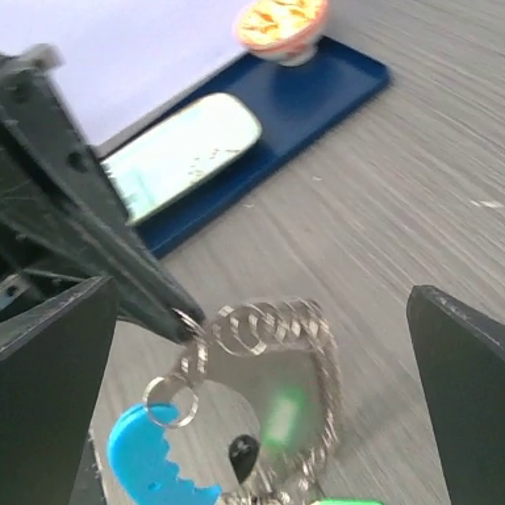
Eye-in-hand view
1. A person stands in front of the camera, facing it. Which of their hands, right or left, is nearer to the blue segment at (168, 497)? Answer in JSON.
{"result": "right"}
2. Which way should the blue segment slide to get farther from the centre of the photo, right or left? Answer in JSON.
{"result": "left"}
